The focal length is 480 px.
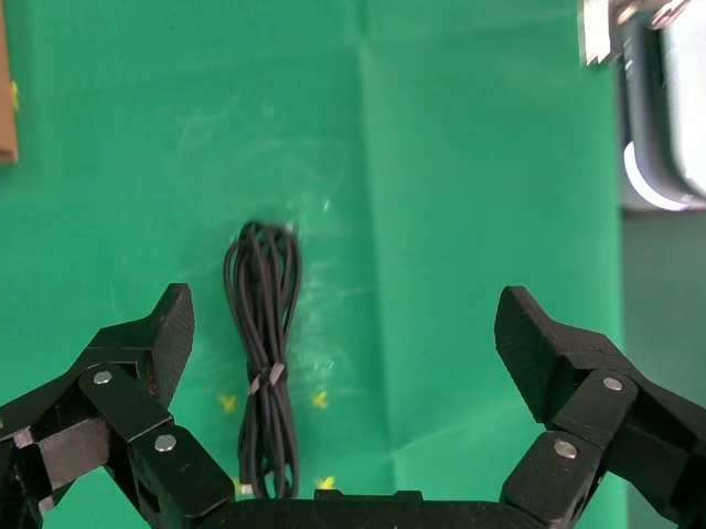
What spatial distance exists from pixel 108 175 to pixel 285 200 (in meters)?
0.115

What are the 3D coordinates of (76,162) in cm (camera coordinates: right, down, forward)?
(-17.7, -6.6, 29.6)

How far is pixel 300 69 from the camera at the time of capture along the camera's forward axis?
284mm

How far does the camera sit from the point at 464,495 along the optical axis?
306 mm

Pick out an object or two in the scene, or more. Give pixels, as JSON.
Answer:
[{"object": "bundled data cable", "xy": [265, 365]}]

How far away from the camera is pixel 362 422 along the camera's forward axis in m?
0.303

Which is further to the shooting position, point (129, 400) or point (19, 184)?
point (19, 184)

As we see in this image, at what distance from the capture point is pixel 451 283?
29.2 centimetres

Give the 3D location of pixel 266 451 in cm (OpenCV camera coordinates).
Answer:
(-5.3, 11.4, 28.8)

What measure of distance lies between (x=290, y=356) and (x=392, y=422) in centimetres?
7.6

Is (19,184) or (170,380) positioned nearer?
(170,380)

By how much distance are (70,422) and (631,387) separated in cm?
12.0

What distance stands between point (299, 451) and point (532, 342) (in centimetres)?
21.4

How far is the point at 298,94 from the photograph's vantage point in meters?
0.286

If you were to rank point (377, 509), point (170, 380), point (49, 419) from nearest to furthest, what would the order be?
point (377, 509)
point (49, 419)
point (170, 380)

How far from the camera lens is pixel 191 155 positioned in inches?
11.49

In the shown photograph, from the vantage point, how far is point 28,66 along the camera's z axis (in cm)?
29.1

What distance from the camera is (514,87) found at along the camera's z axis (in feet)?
0.919
